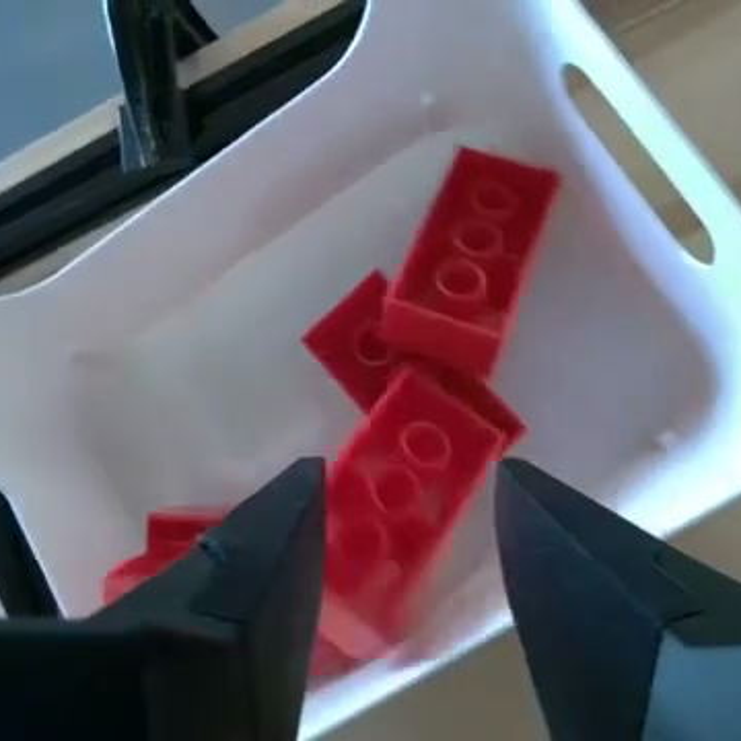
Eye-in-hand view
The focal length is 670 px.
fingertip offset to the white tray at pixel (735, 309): Right 3 inches / up 1 inch / forward 2 inches.
